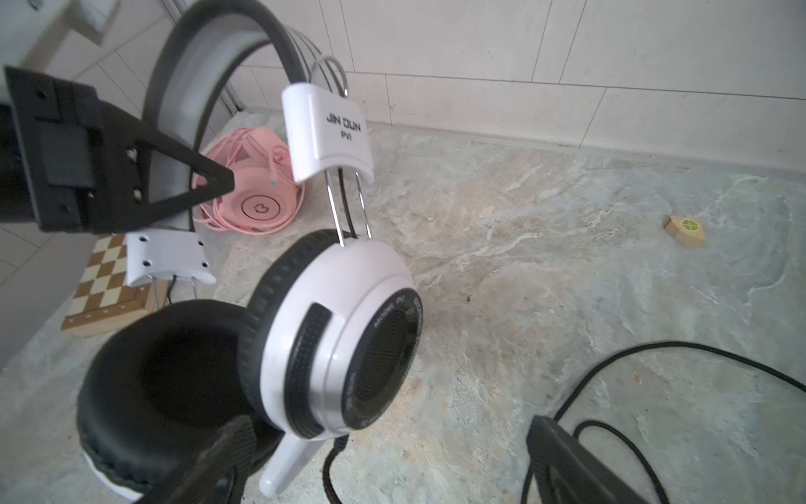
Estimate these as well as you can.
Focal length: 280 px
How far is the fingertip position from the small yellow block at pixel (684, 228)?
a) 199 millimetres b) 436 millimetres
b
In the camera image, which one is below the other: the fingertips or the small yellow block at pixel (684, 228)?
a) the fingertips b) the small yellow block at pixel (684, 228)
a
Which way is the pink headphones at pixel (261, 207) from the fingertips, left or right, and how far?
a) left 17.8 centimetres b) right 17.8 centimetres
a
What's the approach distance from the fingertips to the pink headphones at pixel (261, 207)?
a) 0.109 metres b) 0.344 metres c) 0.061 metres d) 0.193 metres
b
